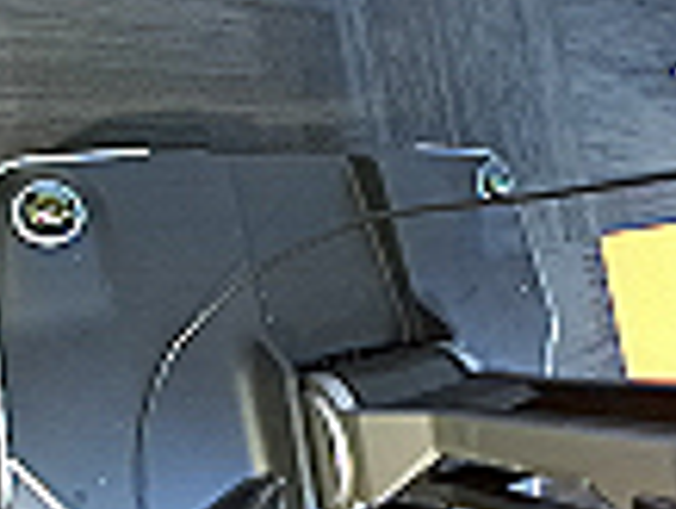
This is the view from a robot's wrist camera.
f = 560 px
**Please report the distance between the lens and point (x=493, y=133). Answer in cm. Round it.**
117cm

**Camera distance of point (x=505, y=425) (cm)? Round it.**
34cm

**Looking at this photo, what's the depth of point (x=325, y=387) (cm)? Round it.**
49cm

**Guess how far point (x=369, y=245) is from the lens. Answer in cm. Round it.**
68cm

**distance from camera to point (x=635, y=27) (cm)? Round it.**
151cm

